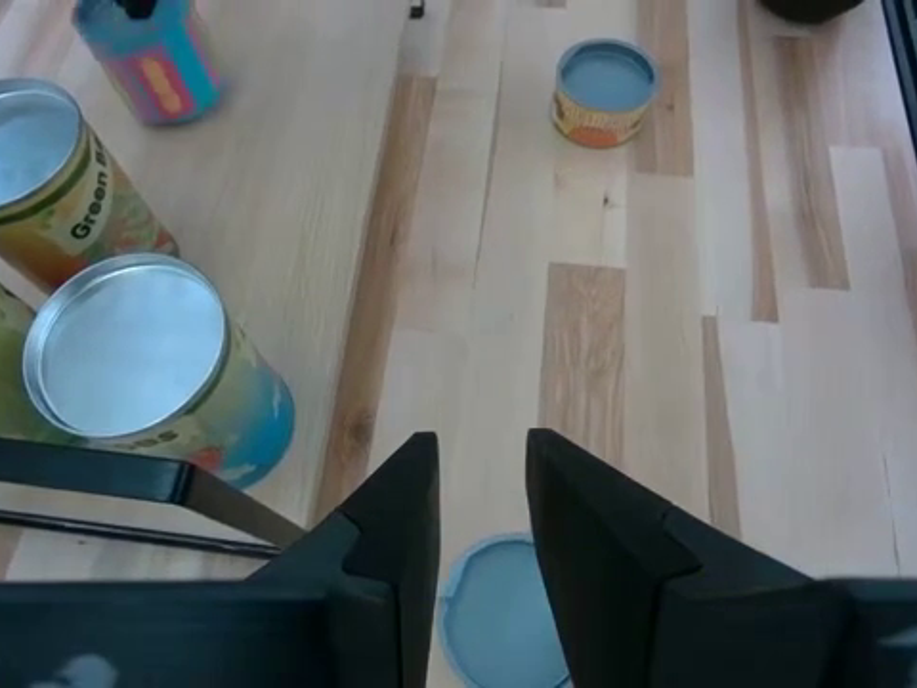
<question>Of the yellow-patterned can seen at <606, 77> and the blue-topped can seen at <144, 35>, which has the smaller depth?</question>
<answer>the blue-topped can</answer>
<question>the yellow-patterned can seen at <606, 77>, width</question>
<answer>6.0cm</answer>
